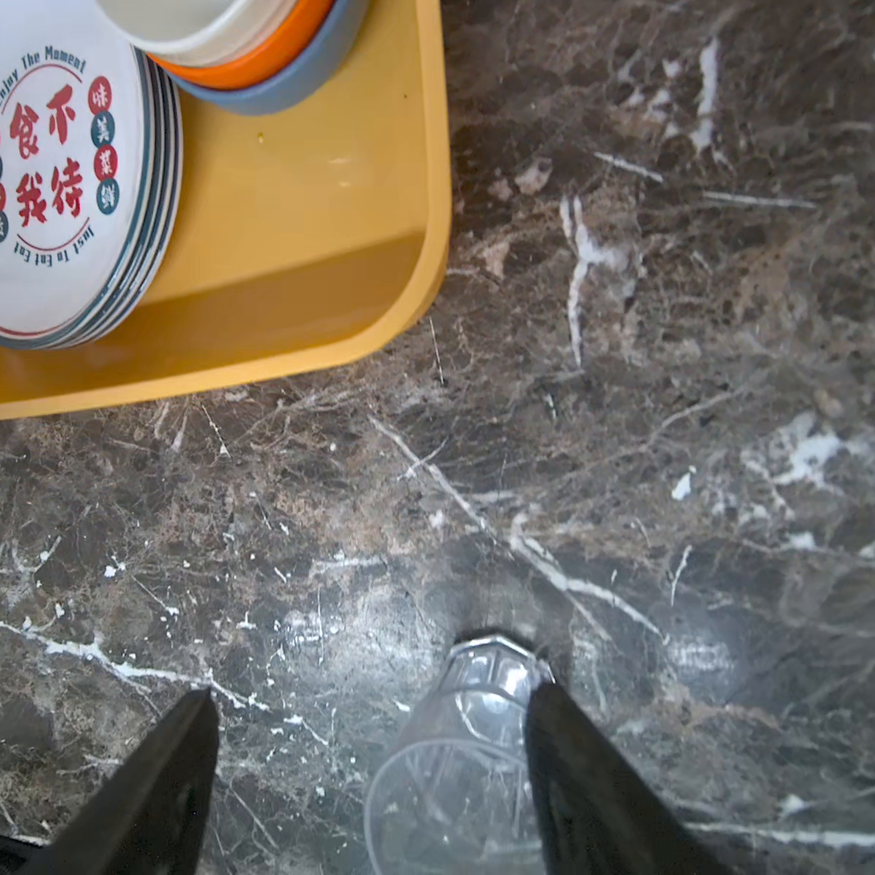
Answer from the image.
Q1. Toward the white bowl seen at <187, 31>, does the yellow-orange plastic bin seen at <303, 268> need to move up or down in the image?
A1. up

Q2. Which vertical direction in the image takes the gripper away from the orange bowl seen at <265, 62>, down or up?
A2. down

Q3. To avoid the orange bowl seen at <265, 62>, does the gripper go right or left?
A3. right

Q4. In this frame, does nudging the gripper right put more distance between it and the white bowl seen at <187, 31>? True or false?
A4. True.

Q5. Does the yellow-orange plastic bin seen at <303, 268> have to shift right or left so it's in the horizontal middle of the photo?
A5. right

